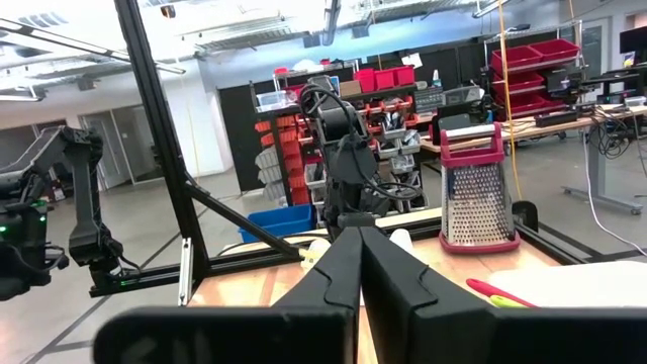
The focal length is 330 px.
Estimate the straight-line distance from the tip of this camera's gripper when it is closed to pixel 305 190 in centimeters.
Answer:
263.5

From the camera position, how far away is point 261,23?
187.29 inches

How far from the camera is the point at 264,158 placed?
2824 mm

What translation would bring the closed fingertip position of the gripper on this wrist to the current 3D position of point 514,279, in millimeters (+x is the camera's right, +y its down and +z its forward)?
(245, 109, 330)

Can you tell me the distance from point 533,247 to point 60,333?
2.91 metres

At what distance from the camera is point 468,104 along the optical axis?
220.8 centimetres

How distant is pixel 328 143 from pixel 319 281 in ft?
1.66

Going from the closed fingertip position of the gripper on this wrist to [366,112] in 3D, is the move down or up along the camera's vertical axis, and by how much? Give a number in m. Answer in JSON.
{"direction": "up", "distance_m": 0.520}

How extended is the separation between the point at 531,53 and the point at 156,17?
15.586 feet

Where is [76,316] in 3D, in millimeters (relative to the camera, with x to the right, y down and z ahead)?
(-1864, 989, 2434)

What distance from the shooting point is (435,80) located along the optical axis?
473.4cm

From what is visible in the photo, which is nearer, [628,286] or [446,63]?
[628,286]

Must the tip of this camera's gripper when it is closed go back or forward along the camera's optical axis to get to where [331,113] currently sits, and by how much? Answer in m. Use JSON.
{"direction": "forward", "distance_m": 0.466}

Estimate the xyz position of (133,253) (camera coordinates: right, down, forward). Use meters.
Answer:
(-1.862, 0.665, 3.176)

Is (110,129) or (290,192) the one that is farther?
(110,129)

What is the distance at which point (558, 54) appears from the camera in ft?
13.20

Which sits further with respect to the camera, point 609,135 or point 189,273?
point 609,135

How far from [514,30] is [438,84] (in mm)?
1252

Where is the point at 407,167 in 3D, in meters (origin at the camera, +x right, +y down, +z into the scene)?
(0.598, -0.127, 2.359)

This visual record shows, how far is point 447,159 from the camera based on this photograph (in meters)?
0.64

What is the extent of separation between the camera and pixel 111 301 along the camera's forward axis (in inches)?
101.32

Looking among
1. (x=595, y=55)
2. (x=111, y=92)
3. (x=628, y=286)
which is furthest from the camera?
(x=111, y=92)

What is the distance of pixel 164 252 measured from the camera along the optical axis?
3252 mm

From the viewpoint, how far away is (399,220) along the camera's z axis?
0.88 m

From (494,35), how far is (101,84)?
5.91 m

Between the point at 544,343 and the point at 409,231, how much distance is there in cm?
78.3

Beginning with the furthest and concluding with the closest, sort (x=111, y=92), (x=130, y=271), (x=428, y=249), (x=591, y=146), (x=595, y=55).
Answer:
(x=111, y=92) → (x=595, y=55) → (x=591, y=146) → (x=130, y=271) → (x=428, y=249)
